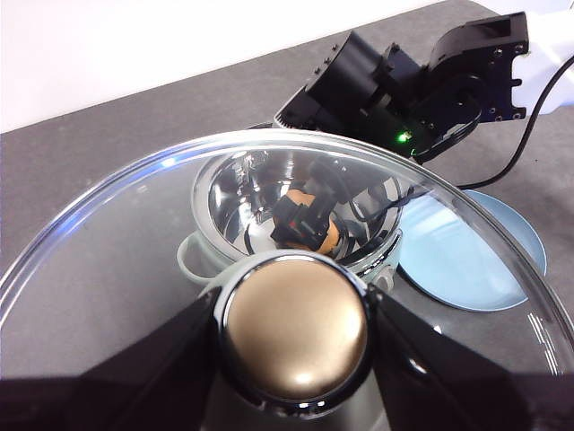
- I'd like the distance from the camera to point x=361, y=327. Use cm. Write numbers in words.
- Eleven centimetres
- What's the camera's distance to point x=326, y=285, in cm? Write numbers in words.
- Eleven centimetres
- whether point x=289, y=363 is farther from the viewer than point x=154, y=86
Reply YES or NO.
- NO
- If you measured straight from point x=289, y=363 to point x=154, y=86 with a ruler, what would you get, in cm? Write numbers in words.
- Eighty-three centimetres
